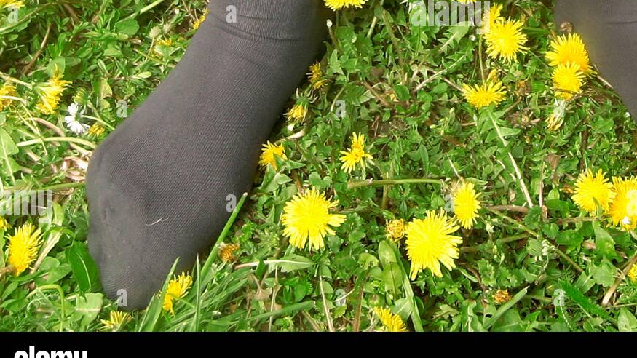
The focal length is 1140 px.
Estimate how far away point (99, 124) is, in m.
0.785
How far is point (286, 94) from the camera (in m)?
0.785
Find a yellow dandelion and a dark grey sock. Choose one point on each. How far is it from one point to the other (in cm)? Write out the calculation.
Yellow dandelion: pixel (432, 243), depth ≈ 68.6 cm
Dark grey sock: pixel (238, 33), depth ≈ 76.1 cm
Difference in the image plane ≈ 18.3 cm
Depth difference = 76.1 - 68.6 = 7.5 cm
Straight-line distance = sqrt(difference in the image plane^2 + depth difference^2) = sqrt(18.3^2 + 7.5^2) = 19.8 cm
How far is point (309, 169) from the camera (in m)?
0.765
